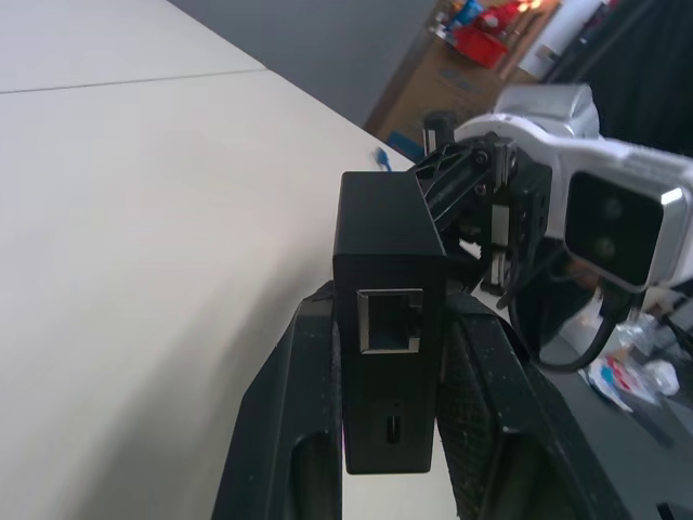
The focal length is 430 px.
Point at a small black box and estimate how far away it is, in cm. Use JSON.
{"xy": [388, 262], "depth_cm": 7.4}
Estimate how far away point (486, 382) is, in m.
0.062
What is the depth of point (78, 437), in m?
0.137
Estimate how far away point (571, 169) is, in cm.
16.8
